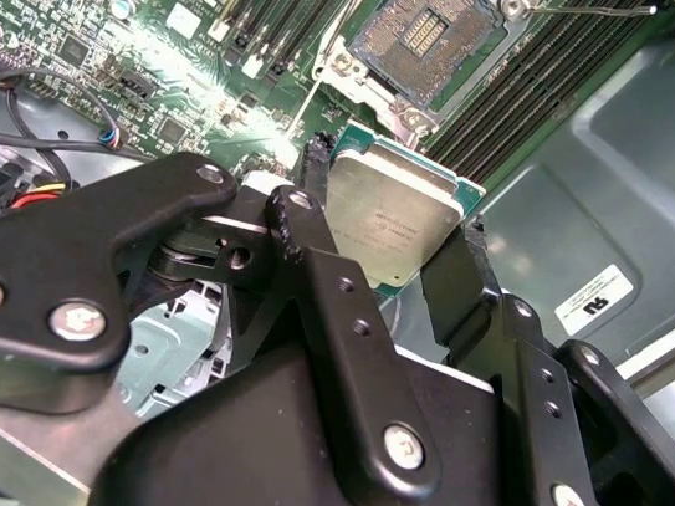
[request] What's the camera's distance to the spot at x=164, y=174? Use a full sentence.
[reply] The camera is separated from the spot at x=164, y=174 by 100 millimeters.
[request] am i right that the spot at x=92, y=23 is further from camera than the spot at x=376, y=269
[reply] Yes.
[request] Which is farther out, the spot at x=640, y=189 or the spot at x=126, y=326? Use a full sentence.
[reply] Given the spot at x=640, y=189 and the spot at x=126, y=326, the farther one from the lens is the spot at x=640, y=189.
[request] Depth-wise, the spot at x=260, y=326 or the spot at x=245, y=111: which comes first? Use a full sentence.
[reply] Of the spot at x=260, y=326 and the spot at x=245, y=111, the shallower in depth is the spot at x=260, y=326.
[request] Estimate how far the spot at x=126, y=326 lies from the spot at x=260, y=326 in the physical scene. Use a full sentence.
[reply] The direct distance between the spot at x=260, y=326 and the spot at x=126, y=326 works out to 40 millimeters.
